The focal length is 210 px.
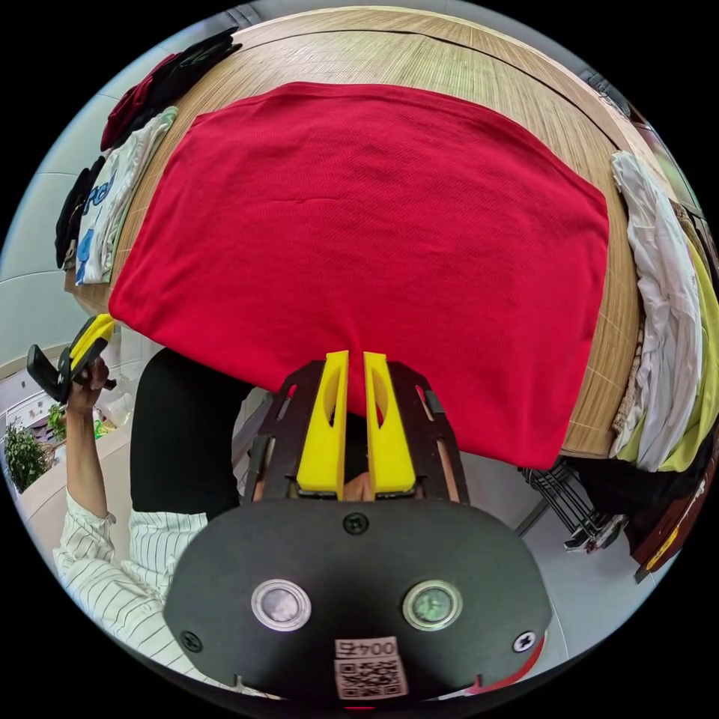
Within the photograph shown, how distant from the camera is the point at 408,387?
0.310 ft

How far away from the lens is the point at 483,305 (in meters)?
0.151

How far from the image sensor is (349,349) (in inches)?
6.61

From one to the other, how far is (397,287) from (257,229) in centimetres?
13.8

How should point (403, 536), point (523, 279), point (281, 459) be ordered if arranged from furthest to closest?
point (523, 279) → point (281, 459) → point (403, 536)

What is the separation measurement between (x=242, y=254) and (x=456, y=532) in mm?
231

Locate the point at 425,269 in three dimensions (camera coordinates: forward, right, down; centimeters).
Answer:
(15.2, 5.1, -7.6)

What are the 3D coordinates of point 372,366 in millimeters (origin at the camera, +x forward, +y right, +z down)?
(109, 6, 1)

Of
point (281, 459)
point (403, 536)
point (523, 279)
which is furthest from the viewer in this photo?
point (523, 279)

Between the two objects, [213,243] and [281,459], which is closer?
[281,459]

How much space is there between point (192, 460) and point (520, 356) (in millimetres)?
445

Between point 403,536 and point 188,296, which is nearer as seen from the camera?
point 403,536

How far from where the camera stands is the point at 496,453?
15.7 centimetres

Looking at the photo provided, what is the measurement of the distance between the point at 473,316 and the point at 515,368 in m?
0.061

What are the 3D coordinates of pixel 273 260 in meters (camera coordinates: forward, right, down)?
(0.158, -0.076, -0.090)

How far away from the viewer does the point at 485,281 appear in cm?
14.7

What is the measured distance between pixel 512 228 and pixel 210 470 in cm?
52.0

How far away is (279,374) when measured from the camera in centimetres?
17.3

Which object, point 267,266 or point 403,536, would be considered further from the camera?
point 267,266

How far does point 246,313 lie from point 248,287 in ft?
0.078

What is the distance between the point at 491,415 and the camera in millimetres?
160

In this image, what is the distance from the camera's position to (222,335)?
17.2 cm

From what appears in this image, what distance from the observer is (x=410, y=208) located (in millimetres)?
143
